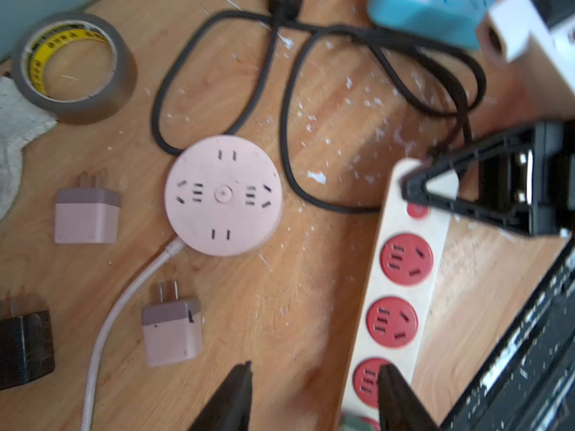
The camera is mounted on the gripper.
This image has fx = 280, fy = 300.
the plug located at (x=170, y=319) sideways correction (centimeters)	left by 11.4
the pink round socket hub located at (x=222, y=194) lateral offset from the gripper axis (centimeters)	left by 7.5
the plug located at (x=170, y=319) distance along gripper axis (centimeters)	10.5
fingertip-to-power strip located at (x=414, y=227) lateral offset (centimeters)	right by 7.7
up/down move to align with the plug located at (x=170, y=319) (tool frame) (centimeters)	down by 8.1
